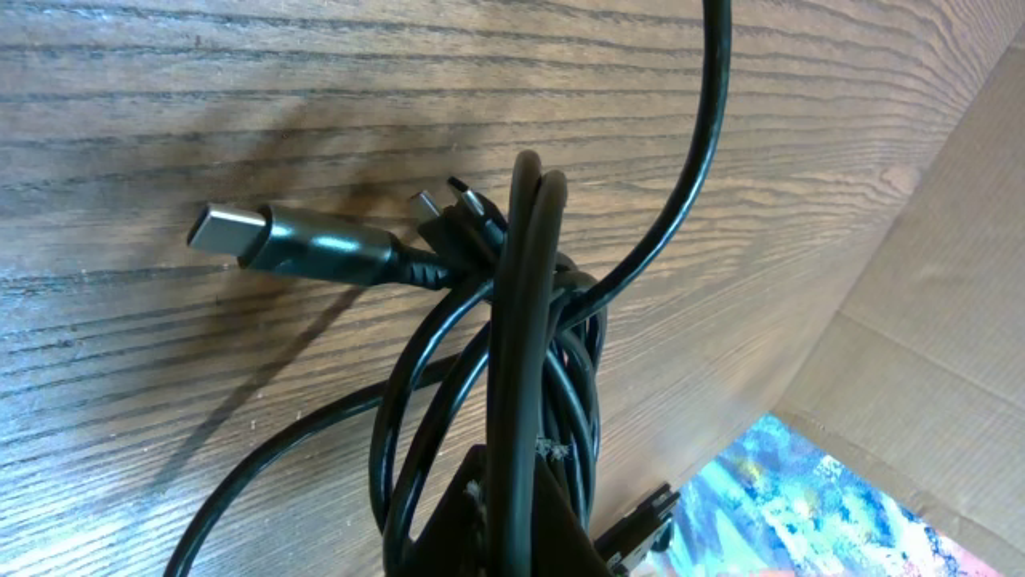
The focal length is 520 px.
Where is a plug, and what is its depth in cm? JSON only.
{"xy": [285, 241], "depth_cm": 10.3}
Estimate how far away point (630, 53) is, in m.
0.16
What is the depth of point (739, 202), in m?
0.29
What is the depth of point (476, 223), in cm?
12.4
